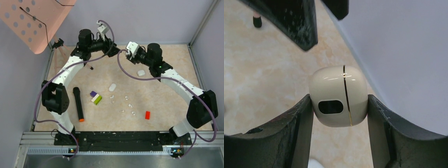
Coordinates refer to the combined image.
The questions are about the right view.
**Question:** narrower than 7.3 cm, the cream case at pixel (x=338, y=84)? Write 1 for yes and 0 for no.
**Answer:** 1

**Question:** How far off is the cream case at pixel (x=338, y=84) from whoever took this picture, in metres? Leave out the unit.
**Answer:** 0.12

